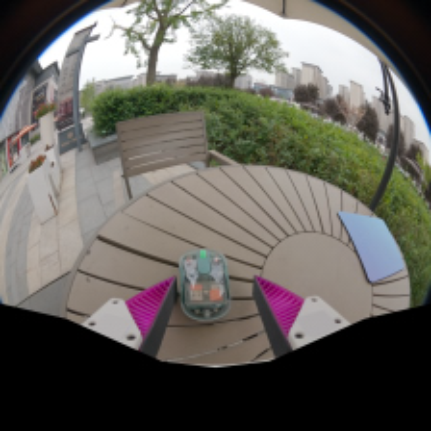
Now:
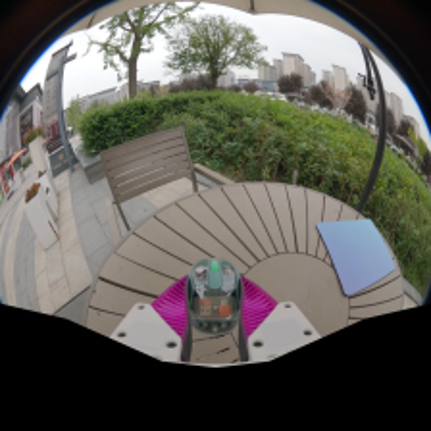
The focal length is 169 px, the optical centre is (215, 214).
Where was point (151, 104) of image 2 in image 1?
[167, 94]
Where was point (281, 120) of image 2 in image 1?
[296, 125]
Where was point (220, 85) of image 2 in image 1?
[237, 86]
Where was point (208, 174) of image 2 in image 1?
[224, 160]
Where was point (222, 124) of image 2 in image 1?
[237, 121]
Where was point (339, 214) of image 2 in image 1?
[356, 208]
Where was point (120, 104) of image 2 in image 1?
[137, 89]
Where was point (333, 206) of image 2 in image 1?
[350, 201]
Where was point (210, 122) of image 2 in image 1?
[225, 117]
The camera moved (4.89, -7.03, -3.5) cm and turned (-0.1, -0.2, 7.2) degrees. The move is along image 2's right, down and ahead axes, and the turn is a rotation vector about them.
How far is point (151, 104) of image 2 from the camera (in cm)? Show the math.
Match in image 1: (167, 94)
Lens distortion: too large to triangulate
Depth by eye ≈ 256.8 cm
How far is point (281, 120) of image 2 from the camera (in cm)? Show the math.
Match in image 1: (296, 125)
Lens distortion: too large to triangulate
Depth by eye ≈ 179.8 cm
